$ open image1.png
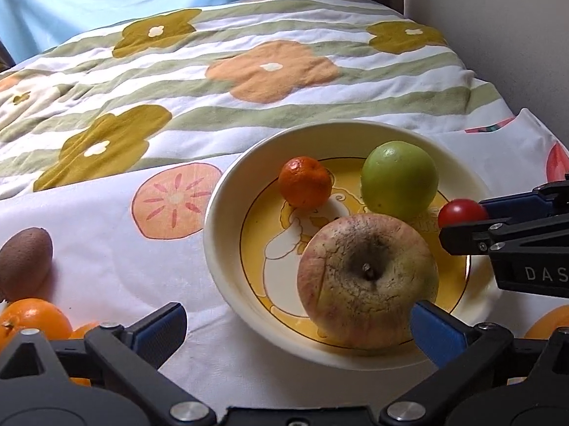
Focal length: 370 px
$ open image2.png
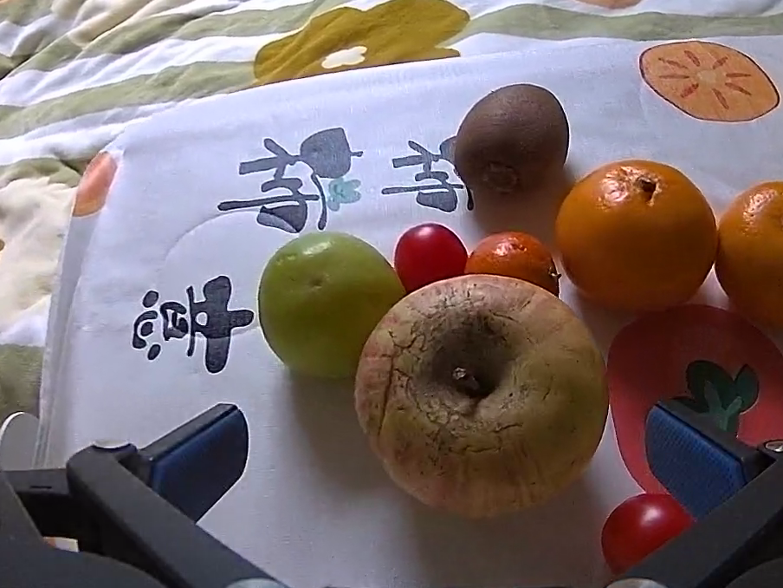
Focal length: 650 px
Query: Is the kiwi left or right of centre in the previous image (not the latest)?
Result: left
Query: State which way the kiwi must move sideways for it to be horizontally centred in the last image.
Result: left
